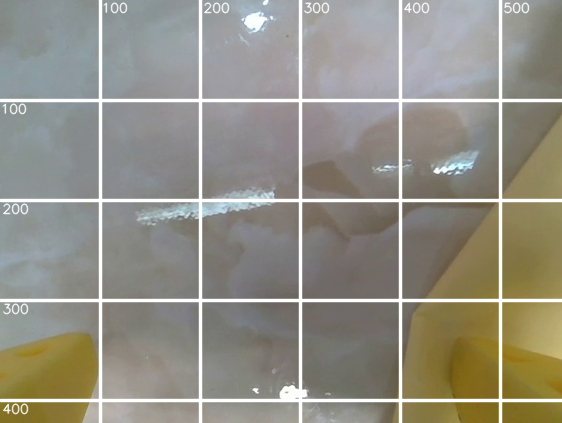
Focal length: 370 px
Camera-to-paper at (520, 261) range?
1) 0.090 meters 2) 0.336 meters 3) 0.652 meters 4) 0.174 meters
1) 0.090 meters

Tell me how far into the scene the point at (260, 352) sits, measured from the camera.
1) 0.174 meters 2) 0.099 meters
2) 0.099 meters

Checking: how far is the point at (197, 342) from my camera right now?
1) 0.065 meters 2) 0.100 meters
2) 0.100 meters

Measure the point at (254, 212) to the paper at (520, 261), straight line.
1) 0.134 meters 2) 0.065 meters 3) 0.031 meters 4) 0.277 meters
2) 0.065 meters

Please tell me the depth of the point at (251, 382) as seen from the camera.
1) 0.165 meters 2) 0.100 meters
2) 0.100 meters

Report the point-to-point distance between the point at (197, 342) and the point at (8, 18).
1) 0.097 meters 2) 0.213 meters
1) 0.097 meters

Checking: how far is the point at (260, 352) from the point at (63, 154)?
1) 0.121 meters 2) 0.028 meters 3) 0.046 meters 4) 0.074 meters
4) 0.074 meters

